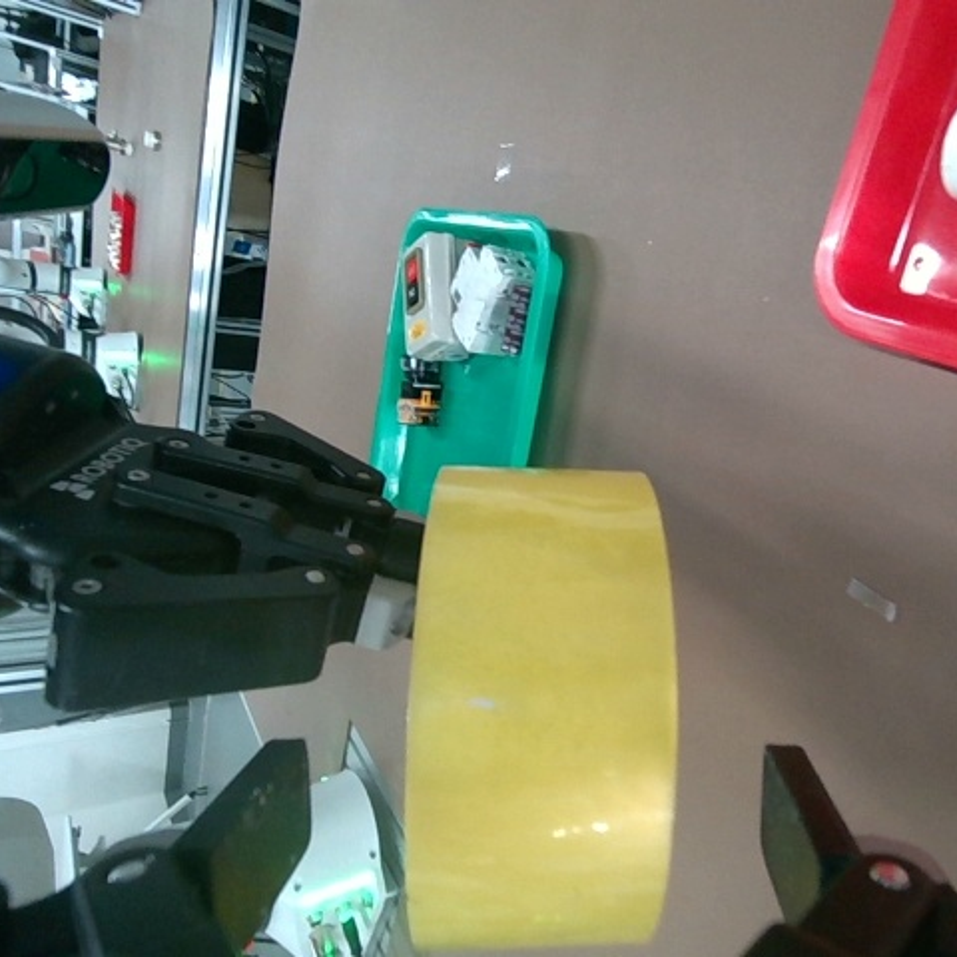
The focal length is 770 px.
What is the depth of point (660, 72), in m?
0.505
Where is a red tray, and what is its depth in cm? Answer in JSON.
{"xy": [930, 278], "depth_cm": 35.3}
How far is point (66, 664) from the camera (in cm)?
15.7
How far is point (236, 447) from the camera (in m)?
0.245
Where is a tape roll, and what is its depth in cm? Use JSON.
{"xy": [543, 692], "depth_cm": 14.5}
